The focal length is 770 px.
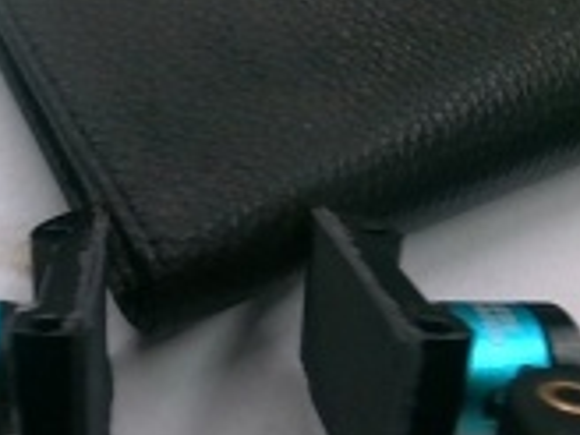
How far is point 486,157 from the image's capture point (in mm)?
112

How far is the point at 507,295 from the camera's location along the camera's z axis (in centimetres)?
13.0

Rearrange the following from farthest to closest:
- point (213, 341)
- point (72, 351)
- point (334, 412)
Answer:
point (213, 341), point (334, 412), point (72, 351)

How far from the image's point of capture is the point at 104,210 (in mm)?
95

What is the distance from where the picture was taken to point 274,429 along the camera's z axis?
10.9 centimetres

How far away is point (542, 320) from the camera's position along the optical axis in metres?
0.084

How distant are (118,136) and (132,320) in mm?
25

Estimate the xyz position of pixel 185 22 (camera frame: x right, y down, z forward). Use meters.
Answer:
(-0.016, -0.029, 0.115)

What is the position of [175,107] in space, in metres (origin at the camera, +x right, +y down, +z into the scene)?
(-0.016, -0.015, 0.104)

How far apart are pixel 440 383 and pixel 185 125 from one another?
1.92 inches

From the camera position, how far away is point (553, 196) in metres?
0.144

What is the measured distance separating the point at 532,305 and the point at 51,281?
2.00 inches

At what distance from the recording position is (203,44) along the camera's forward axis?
0.368ft

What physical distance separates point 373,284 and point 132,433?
0.143 feet

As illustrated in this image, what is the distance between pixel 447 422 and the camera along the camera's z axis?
0.248ft

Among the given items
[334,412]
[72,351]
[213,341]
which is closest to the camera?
[72,351]

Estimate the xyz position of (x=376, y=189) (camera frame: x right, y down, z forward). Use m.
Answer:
(0.011, -0.004, 0.105)

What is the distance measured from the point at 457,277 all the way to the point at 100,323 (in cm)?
6.7

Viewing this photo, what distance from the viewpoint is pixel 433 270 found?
0.125 metres

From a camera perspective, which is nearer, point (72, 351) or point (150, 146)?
point (72, 351)

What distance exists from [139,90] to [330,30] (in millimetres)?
30

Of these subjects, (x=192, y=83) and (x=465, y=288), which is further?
(x=465, y=288)

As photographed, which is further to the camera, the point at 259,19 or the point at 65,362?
the point at 259,19
